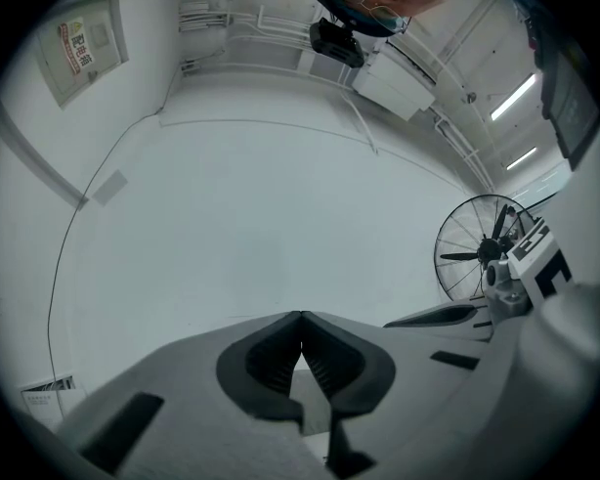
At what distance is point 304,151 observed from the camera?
87.8 centimetres

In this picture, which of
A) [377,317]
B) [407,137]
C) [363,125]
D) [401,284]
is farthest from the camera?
[407,137]

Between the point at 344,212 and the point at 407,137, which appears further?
the point at 407,137

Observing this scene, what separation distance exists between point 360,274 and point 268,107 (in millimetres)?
1428

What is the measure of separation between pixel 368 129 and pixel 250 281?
1769mm

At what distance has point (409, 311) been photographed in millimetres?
703

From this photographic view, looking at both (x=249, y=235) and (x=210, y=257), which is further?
(x=249, y=235)

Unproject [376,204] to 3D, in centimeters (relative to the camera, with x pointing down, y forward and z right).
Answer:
(-23.2, 89.5, 50.5)

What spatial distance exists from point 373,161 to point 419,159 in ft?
3.542

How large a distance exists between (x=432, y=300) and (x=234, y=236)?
1.289 m

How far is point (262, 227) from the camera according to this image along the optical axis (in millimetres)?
633

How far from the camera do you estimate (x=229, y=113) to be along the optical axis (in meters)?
0.836

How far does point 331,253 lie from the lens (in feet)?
2.243

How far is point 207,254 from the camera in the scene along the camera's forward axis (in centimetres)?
53.2

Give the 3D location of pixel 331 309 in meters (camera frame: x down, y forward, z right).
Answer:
(0.299, 0.595, 0.136)

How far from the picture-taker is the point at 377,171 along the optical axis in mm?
1036

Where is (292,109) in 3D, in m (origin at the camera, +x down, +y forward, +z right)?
(-1.128, 1.033, -0.064)

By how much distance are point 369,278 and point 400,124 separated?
8.357 feet

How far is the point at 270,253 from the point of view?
60.4 centimetres

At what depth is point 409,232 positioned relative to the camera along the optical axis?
916 millimetres

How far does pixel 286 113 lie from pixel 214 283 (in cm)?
131.1

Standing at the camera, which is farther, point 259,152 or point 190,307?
point 259,152

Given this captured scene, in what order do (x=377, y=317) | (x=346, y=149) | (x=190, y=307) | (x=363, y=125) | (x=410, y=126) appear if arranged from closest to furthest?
(x=190, y=307) → (x=377, y=317) → (x=346, y=149) → (x=363, y=125) → (x=410, y=126)
